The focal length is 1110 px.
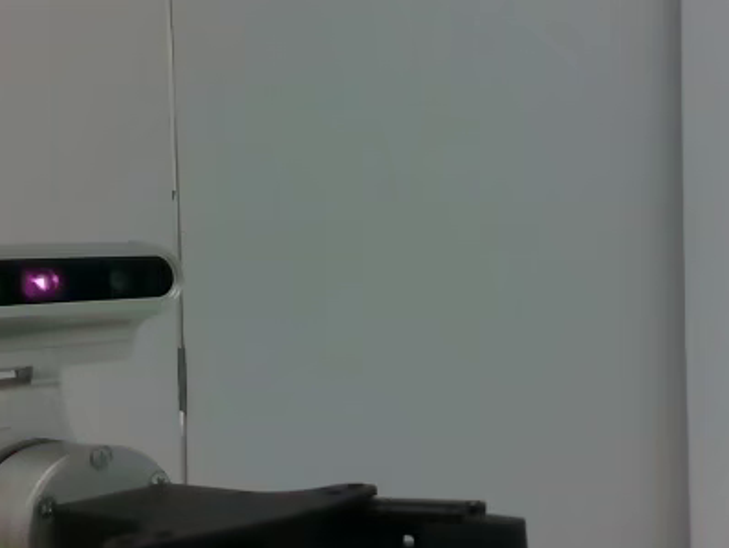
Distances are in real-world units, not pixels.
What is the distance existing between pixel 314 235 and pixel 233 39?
0.461 ft

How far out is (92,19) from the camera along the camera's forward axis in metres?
0.72

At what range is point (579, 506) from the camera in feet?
2.69

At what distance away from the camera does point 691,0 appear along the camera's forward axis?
31.84 inches

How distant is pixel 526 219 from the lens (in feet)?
2.62

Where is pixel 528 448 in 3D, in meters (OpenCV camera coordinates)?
(0.120, 0.128, 0.809)

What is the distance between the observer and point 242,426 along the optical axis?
2.487 ft

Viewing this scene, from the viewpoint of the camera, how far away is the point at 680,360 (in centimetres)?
83.4

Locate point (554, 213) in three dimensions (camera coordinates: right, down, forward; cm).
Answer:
(13.7, -4.4, 80.3)

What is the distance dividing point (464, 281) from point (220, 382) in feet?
0.61

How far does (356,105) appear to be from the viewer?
76.2 cm

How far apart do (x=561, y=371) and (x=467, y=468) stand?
9.9cm

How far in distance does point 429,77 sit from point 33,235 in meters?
0.29

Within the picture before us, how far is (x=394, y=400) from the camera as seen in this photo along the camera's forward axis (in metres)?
0.78

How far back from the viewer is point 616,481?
827 millimetres

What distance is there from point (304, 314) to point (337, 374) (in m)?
0.05

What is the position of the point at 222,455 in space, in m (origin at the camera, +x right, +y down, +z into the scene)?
(-0.097, 0.124, 0.756)

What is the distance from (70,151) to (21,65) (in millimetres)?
60
